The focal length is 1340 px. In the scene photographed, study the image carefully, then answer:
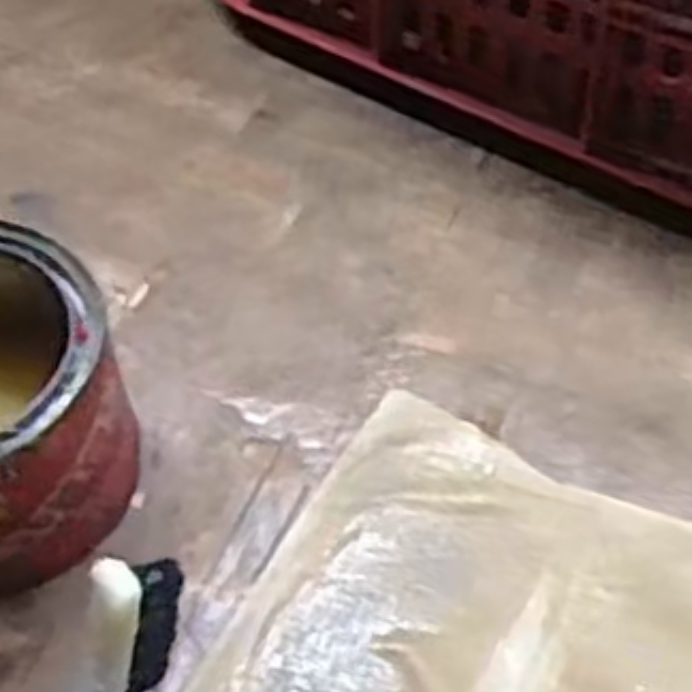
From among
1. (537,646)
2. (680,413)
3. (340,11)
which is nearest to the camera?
(537,646)

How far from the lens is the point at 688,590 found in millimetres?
482

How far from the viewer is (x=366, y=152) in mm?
612

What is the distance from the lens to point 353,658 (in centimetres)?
47.3

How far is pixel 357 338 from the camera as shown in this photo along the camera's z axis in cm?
55.4

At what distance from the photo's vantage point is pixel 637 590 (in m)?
0.482

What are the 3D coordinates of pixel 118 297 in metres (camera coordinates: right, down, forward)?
(-0.093, -0.020, 0.560)

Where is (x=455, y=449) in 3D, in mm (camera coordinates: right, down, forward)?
(43, 40, 520)

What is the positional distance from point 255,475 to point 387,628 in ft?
0.265

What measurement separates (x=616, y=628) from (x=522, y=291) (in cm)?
15.6

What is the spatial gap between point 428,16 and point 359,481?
21.8 centimetres

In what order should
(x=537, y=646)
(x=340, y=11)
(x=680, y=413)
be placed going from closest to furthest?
(x=537, y=646), (x=680, y=413), (x=340, y=11)

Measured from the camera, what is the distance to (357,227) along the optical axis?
589 mm

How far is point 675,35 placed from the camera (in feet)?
1.720

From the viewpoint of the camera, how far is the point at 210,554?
1.631 ft

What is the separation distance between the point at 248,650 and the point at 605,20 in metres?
0.284

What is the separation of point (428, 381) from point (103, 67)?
0.769 ft

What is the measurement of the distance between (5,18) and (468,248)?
0.261 meters

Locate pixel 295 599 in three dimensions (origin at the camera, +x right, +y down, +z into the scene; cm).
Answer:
(-1.7, 9.0, 48.5)

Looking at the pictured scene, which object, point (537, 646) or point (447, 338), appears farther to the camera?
point (447, 338)

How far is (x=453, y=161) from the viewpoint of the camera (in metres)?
0.605

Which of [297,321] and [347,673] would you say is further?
[297,321]

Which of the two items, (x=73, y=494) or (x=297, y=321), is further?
(x=297, y=321)
